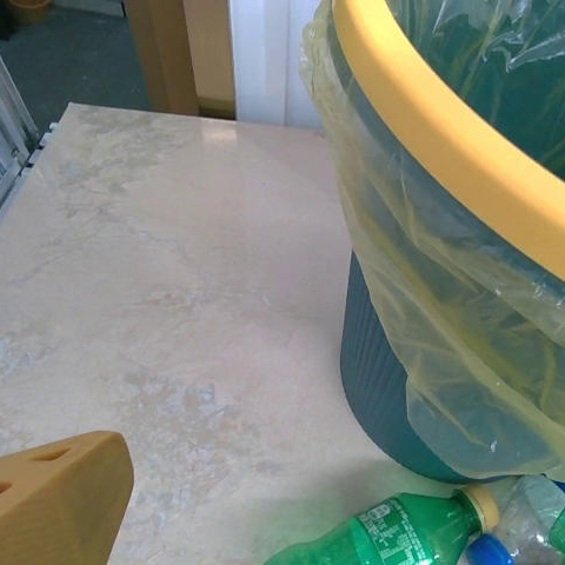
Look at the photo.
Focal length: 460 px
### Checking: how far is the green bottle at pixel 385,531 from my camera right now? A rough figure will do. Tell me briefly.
It's 28 cm away.

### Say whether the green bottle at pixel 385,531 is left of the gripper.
No.

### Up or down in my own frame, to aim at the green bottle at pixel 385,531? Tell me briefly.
Go down to aim at the green bottle at pixel 385,531.

